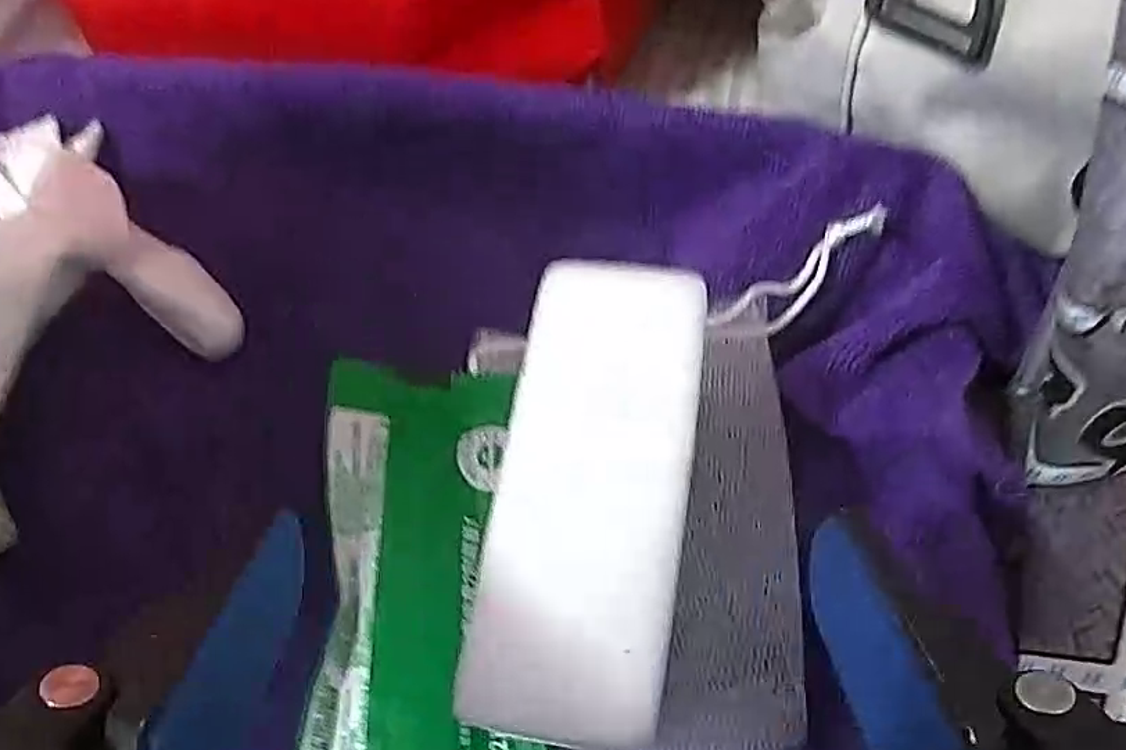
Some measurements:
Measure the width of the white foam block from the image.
Roughly 2.9 centimetres.
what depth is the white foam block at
Roughly 11.7 centimetres.
